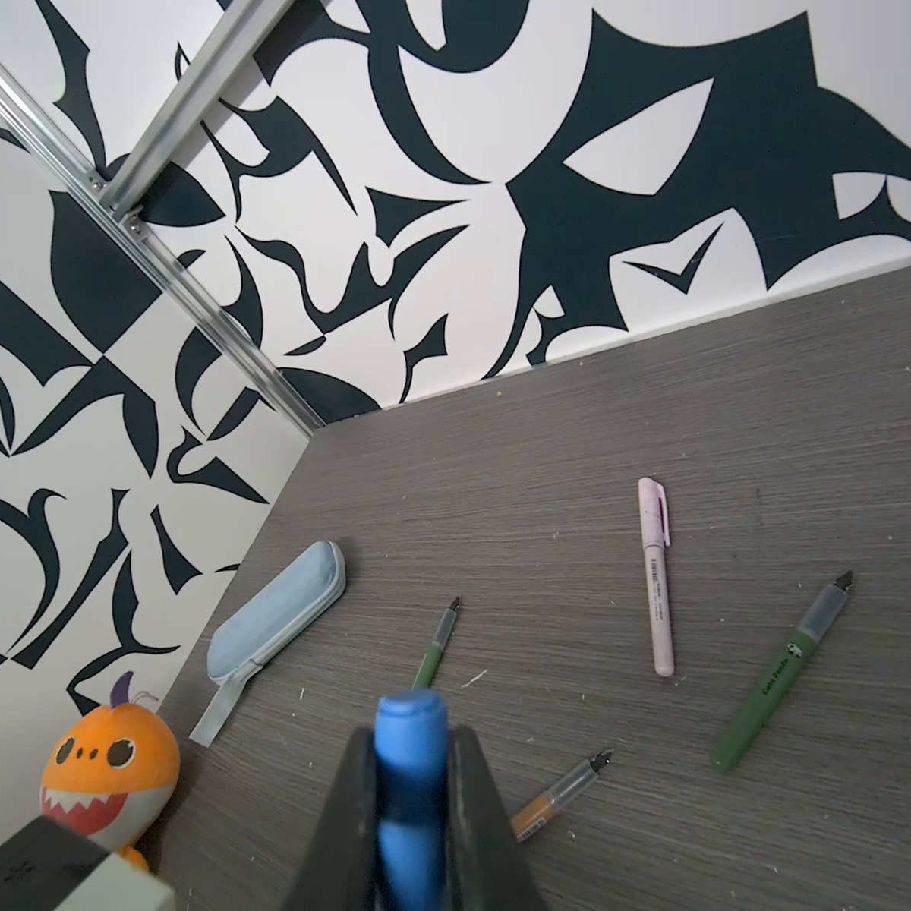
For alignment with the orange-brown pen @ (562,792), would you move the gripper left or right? right
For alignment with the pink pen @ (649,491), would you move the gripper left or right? right
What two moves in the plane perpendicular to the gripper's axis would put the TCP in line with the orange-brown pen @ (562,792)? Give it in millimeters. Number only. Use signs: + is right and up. (82, -203)
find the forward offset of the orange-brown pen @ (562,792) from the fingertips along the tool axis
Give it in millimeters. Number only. 121
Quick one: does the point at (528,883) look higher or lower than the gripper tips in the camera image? lower
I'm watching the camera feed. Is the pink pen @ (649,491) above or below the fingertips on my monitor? above
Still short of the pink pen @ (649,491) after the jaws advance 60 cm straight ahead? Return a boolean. false
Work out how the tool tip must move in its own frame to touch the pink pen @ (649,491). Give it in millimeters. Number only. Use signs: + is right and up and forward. (169, -100, 267)
